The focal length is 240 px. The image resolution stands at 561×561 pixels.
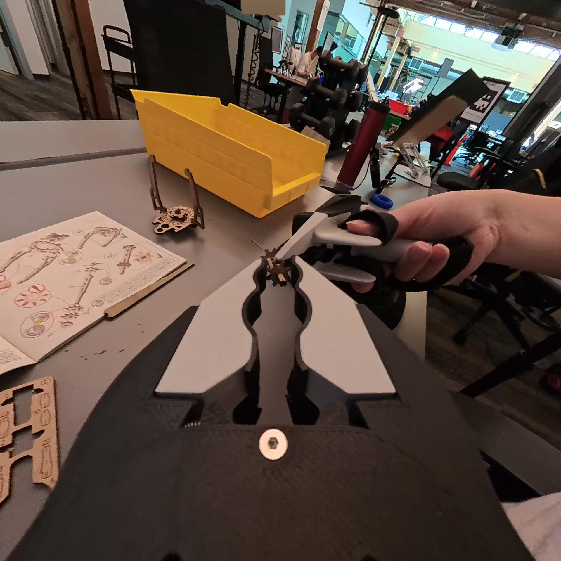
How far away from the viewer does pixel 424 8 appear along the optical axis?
183.18 inches

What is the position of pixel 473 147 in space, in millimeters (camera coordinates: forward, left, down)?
(4963, -4070, -2807)

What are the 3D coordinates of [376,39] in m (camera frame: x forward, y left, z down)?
(4.885, -1.998, -4.993)

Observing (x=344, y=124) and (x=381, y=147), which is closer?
(x=344, y=124)

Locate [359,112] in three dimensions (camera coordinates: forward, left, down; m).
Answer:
(1.432, -0.483, -1.023)

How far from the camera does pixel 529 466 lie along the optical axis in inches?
12.61

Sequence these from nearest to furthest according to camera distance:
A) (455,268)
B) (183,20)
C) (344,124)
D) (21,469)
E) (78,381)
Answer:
(21,469), (78,381), (455,268), (183,20), (344,124)

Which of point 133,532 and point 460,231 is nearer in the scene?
point 133,532

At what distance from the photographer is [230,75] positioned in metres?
0.99

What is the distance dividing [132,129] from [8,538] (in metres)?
0.67

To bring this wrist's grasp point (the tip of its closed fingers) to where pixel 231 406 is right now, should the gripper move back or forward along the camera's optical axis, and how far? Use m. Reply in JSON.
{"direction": "back", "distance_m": 0.080}

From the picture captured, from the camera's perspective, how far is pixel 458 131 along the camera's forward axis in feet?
10.27

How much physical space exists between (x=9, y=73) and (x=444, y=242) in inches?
181.72

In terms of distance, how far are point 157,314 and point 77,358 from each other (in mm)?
64

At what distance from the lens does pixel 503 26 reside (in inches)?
172.68

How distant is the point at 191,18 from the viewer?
2.575ft

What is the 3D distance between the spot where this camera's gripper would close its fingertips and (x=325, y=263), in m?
0.06

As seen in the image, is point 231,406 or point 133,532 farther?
point 231,406

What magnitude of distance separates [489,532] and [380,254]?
0.626 ft

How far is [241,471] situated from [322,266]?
0.538 ft

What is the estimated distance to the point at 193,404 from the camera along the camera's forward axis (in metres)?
0.06

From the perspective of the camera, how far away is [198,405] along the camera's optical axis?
63 millimetres

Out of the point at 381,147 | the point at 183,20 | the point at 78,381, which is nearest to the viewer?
the point at 78,381

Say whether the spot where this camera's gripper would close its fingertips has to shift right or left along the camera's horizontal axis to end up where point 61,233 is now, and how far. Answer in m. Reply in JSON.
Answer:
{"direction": "left", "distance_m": 0.241}

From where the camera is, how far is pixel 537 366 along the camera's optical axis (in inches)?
55.69

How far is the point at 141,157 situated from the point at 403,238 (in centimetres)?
48.2

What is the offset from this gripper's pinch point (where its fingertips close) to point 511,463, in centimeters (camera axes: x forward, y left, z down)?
(16.4, -31.1, 26.1)
